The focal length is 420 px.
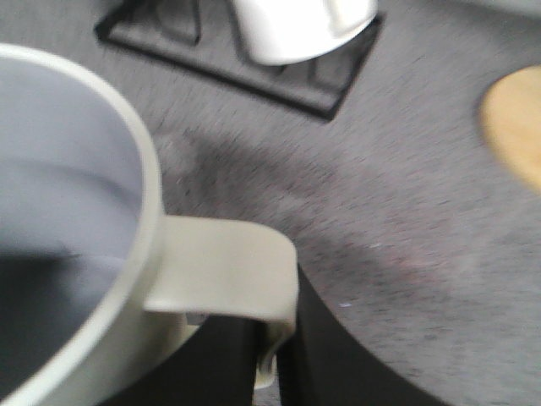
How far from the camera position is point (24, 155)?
0.122 m

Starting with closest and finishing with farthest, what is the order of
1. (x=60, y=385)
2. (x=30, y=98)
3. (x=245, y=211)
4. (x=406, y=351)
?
1. (x=60, y=385)
2. (x=30, y=98)
3. (x=406, y=351)
4. (x=245, y=211)

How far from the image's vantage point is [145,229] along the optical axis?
0.075 meters

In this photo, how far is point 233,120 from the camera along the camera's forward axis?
330 millimetres

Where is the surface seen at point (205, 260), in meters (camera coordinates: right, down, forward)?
(-0.013, 0.014, 0.088)

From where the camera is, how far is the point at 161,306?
0.267 ft

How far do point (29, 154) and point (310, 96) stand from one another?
0.257 m

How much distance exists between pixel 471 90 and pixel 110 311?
362mm

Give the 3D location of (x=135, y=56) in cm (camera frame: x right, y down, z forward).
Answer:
(-11.4, -11.8, 36.1)

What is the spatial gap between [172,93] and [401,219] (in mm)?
204

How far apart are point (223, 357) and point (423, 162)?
0.278 metres

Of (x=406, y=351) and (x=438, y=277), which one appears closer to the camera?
(x=406, y=351)

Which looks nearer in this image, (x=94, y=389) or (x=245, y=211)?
(x=94, y=389)

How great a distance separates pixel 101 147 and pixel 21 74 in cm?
2.4

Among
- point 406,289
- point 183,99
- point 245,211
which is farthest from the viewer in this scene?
point 183,99

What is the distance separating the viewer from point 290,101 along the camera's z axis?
34.3 centimetres

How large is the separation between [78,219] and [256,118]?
20.6 centimetres

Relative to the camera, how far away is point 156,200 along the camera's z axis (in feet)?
0.257

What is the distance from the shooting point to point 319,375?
0.064 meters

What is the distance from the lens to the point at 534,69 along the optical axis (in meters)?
0.359

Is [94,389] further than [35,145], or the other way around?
[35,145]

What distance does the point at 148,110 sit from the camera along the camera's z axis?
13.02 inches

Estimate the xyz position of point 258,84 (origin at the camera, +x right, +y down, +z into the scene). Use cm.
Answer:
(-0.8, -9.1, 34.9)
